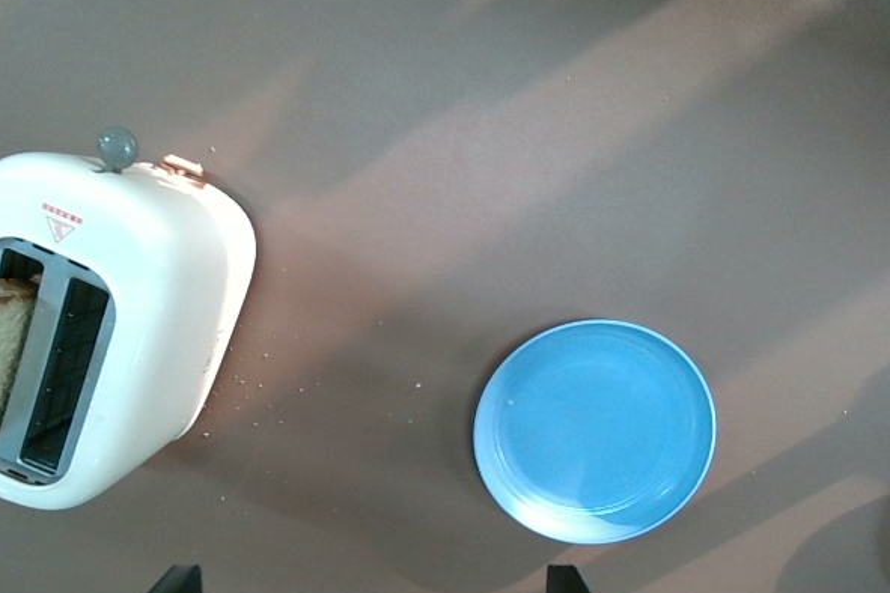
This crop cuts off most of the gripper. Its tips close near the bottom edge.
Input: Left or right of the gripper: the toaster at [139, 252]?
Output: Hmm, left.
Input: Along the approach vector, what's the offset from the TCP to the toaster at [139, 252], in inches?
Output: That'd be 6.9 in.
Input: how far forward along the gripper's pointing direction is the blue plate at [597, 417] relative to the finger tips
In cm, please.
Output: The blue plate at [597, 417] is 33.9 cm ahead.
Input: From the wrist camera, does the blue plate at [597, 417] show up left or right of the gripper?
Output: Right, as far as I can tell.
